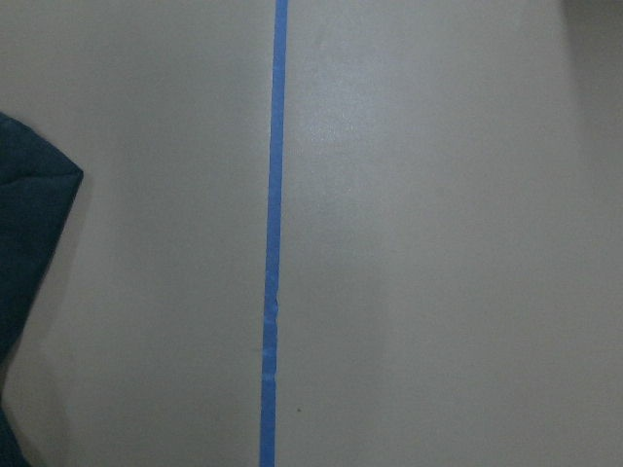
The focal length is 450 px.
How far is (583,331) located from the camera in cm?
33.1

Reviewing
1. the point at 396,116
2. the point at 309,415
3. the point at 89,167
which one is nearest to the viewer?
the point at 309,415

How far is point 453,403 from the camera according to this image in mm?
313

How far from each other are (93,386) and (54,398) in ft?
0.086

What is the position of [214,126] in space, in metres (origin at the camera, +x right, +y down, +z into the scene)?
(-0.076, -0.081, 0.349)

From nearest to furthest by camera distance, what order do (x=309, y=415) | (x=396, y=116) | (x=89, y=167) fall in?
1. (x=309, y=415)
2. (x=89, y=167)
3. (x=396, y=116)

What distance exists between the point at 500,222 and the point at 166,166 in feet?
0.846

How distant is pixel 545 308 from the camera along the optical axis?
0.333m

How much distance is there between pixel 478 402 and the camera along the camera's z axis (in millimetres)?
314

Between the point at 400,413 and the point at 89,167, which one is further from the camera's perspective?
the point at 89,167

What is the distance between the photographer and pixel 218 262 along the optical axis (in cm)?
32.5

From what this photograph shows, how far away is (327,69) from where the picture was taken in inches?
14.43

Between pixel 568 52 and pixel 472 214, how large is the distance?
0.176 m

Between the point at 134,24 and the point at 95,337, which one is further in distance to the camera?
the point at 134,24

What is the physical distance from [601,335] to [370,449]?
0.190 metres

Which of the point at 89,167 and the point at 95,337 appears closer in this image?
the point at 95,337

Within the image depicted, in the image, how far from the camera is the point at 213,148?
34.4 centimetres

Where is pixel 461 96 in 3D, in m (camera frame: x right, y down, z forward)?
(0.122, -0.111, 0.369)

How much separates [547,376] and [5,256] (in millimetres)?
391

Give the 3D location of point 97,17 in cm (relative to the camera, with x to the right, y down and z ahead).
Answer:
(-17.4, -17.3, 36.3)

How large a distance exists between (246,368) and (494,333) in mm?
179

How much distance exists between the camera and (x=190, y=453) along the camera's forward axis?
294mm

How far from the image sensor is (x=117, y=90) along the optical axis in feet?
1.148
